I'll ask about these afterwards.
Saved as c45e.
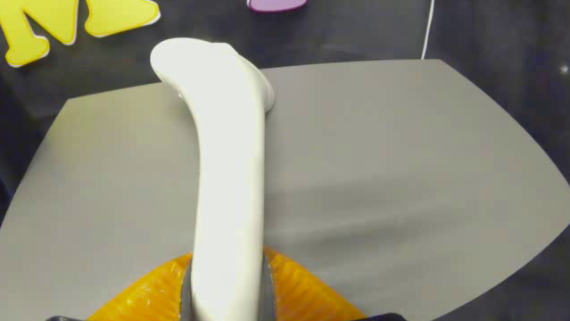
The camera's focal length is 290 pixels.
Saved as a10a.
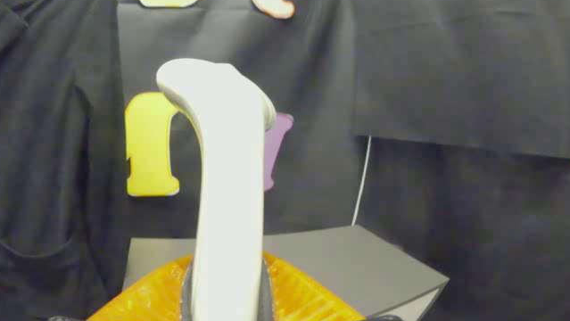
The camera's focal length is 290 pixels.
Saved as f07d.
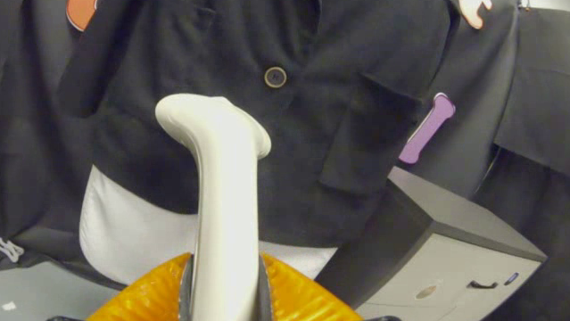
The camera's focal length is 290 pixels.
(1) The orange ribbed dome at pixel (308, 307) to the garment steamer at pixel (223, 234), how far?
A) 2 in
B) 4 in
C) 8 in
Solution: A
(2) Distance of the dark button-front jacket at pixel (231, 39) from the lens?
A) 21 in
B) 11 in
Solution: B
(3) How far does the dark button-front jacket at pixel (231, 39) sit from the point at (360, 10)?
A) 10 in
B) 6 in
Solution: B
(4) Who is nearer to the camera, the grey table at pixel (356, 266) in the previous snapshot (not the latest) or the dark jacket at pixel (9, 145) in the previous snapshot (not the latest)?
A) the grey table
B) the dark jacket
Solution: B
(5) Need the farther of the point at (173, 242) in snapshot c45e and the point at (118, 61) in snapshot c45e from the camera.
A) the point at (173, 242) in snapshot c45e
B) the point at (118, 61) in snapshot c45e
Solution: B
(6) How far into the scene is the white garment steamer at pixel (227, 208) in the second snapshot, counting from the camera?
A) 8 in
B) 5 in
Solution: B
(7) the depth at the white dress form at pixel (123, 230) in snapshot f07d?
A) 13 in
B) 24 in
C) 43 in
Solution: A
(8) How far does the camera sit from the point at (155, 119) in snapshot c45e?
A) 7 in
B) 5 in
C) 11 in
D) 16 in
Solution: C
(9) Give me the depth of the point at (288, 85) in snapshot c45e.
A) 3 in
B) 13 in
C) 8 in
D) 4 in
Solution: B
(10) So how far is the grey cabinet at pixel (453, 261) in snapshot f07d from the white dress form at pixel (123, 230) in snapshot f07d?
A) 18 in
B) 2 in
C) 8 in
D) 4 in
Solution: A
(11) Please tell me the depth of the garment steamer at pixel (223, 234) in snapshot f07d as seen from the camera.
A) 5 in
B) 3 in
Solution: A
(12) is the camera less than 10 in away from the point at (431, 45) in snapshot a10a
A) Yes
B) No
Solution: B
